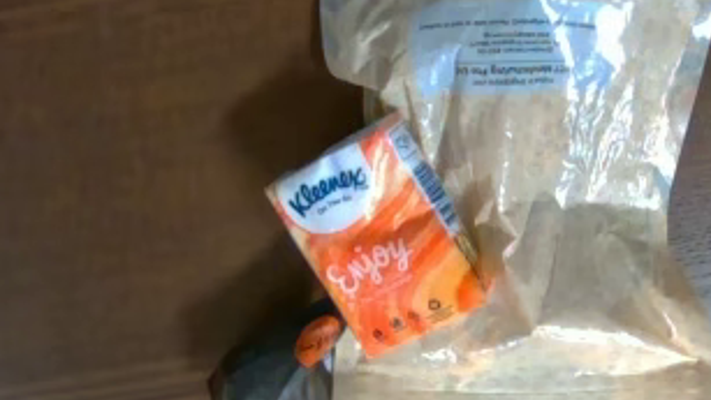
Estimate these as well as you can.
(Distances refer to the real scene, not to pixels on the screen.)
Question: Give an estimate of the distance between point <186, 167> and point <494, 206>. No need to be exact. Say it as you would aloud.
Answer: five inches

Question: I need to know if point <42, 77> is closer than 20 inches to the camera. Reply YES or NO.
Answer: YES

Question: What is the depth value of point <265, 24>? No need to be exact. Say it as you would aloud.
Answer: twelve inches

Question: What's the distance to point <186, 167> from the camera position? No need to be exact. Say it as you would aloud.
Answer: twelve inches

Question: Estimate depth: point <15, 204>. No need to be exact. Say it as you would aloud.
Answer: thirteen inches

